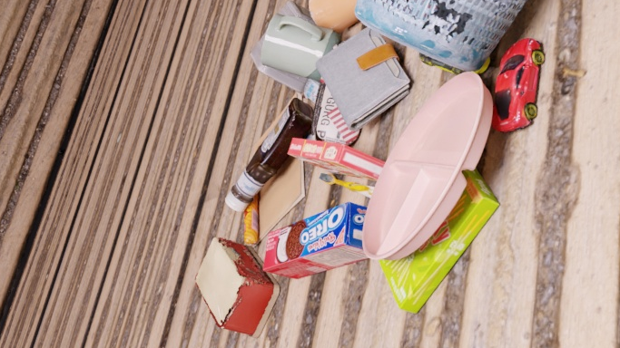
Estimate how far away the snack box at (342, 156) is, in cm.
109.0
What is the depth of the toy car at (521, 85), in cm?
86.7
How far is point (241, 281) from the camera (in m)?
1.183
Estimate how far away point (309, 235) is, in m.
1.028
